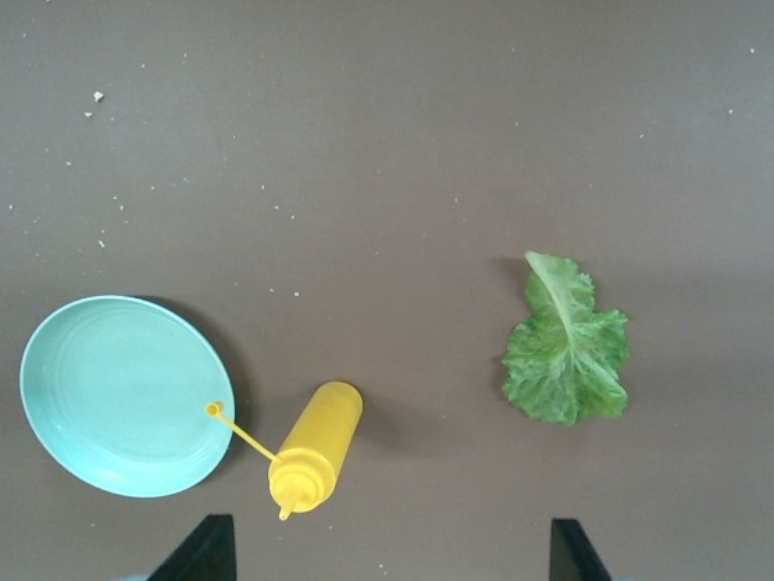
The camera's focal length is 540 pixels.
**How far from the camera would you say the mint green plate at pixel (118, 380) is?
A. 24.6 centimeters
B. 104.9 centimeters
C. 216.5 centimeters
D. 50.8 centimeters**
D.

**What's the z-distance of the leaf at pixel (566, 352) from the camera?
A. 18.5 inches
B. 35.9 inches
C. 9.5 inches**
A.

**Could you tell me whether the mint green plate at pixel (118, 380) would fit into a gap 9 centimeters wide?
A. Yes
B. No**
B.

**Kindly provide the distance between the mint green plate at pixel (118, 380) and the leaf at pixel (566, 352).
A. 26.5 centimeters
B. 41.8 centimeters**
B.

